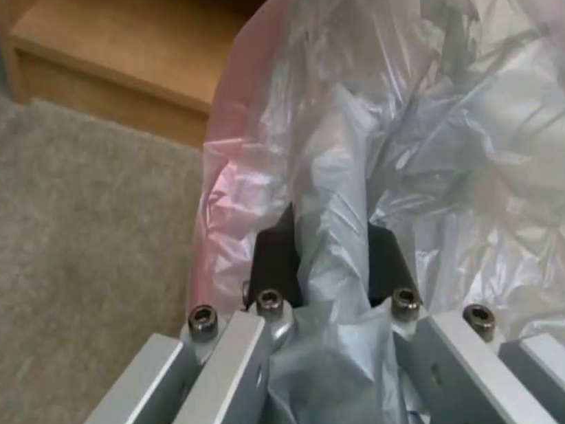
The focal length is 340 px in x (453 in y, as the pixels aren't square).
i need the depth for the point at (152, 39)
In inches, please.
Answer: Around 23.9 in
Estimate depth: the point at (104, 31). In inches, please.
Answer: Around 23.3 in
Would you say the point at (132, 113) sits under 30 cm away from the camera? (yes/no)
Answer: No
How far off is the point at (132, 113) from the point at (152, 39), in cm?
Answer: Around 10.8 cm
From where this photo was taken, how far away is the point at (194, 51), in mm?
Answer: Around 609 mm
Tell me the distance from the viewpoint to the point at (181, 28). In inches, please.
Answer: Around 23.8 in
